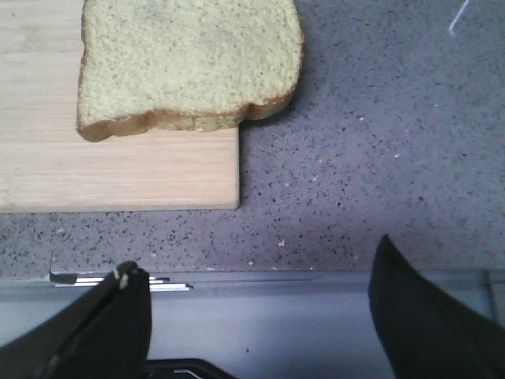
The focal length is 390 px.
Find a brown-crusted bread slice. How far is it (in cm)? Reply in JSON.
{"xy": [200, 65], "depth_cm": 24.6}
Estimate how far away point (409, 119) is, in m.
0.270
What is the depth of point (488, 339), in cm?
7.0
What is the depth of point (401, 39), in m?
0.291
